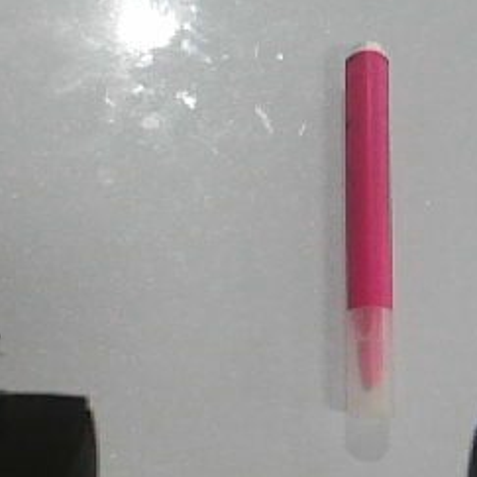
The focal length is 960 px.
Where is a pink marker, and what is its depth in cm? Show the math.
Position in the image: (370, 254)
Endpoints: (369, 44), (369, 415)
Size in the image = 415 − 44 = 371 px
Real size ≈ 12.8 cm
Depth = focal length × real size ÷ size in the image = 960 × 12.8 ÷ 371 = 33.1 cm
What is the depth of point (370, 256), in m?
0.319
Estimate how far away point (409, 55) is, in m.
0.357
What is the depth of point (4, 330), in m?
0.310
